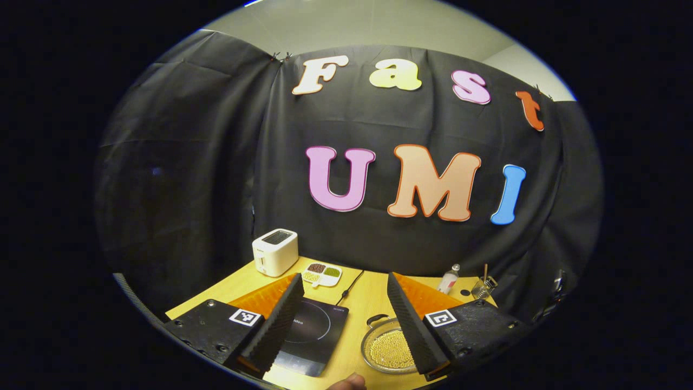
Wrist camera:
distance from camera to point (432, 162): 56.9 centimeters.
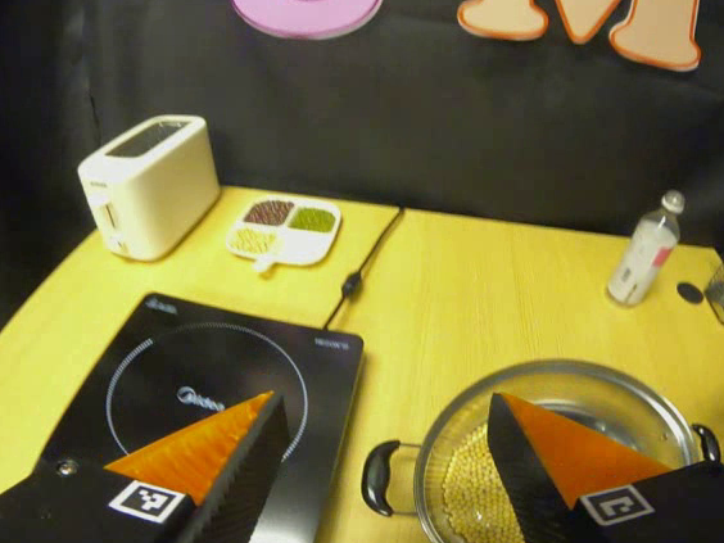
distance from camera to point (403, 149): 59.2 centimeters.
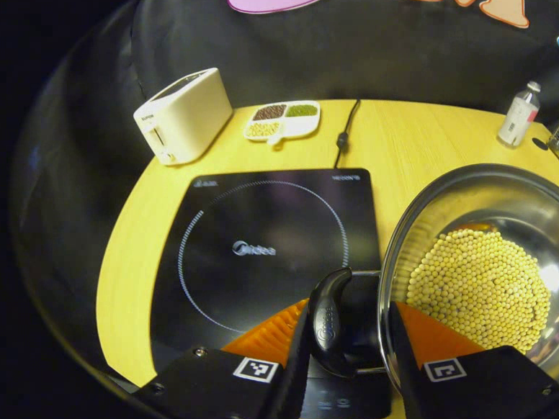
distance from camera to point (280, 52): 42.2 centimeters.
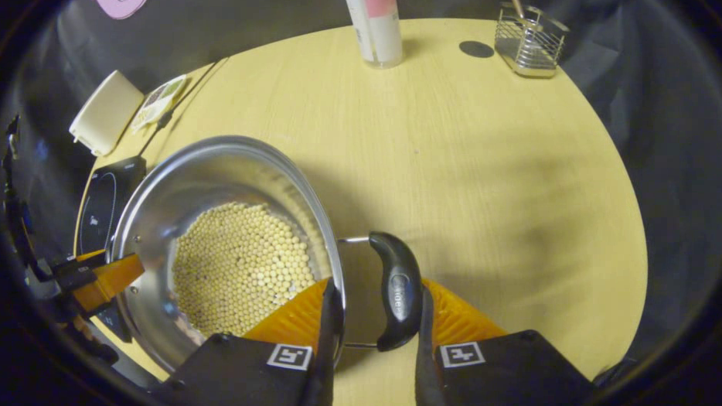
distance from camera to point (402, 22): 35.1 centimeters.
